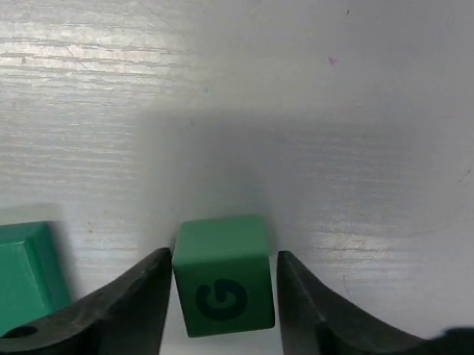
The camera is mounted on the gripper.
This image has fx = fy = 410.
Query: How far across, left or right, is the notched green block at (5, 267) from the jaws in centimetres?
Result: 7.4 cm to the left.
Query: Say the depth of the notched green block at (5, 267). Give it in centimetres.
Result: Approx. 13.9 cm.
